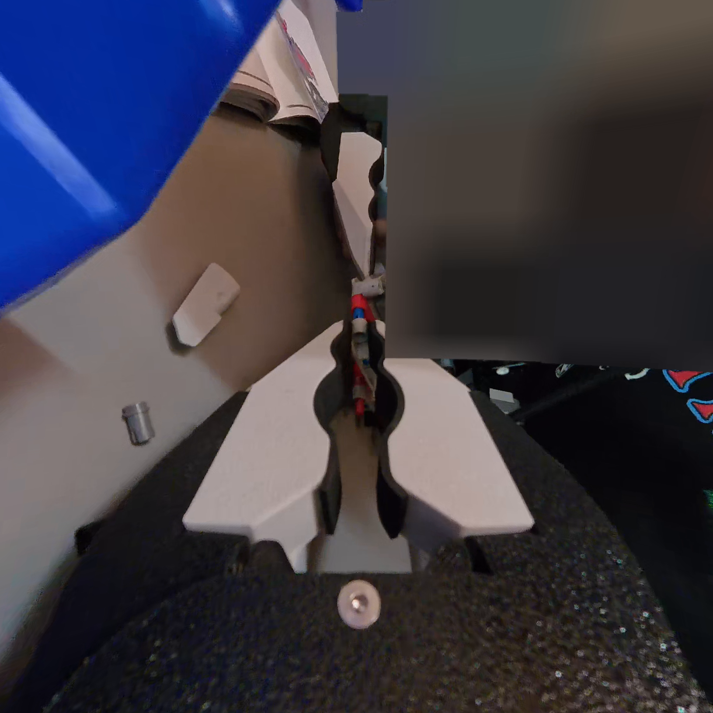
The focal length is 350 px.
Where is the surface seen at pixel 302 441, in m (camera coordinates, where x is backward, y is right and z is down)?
(-0.081, -0.012, 0.020)

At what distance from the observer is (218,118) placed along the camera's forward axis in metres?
0.167

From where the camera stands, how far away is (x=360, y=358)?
14.3 centimetres

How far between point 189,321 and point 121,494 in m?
0.051

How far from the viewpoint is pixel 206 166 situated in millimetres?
150

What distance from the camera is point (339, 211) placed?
19.3 cm

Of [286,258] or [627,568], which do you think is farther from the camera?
[286,258]

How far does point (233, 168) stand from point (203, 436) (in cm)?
13.8

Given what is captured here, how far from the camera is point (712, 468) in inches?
7.20

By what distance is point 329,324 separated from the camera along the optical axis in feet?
0.688

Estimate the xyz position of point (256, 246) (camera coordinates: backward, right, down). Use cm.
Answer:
(-16.6, -4.7, -5.2)

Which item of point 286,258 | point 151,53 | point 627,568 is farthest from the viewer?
point 286,258

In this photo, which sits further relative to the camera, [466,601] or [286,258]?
[286,258]

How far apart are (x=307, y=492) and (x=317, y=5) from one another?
521 millimetres

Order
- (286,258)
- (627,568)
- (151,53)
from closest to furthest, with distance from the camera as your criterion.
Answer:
(151,53) → (627,568) → (286,258)

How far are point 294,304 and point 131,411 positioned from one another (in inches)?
4.07

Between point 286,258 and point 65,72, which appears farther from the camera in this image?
point 286,258

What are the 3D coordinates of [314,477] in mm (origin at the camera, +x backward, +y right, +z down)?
(-72, -9, 25)

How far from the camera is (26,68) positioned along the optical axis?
0.038 metres

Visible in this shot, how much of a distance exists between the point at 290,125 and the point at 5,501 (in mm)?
250

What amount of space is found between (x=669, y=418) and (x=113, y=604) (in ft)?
0.877

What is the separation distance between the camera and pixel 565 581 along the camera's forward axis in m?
0.055

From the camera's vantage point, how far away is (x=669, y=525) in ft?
0.613
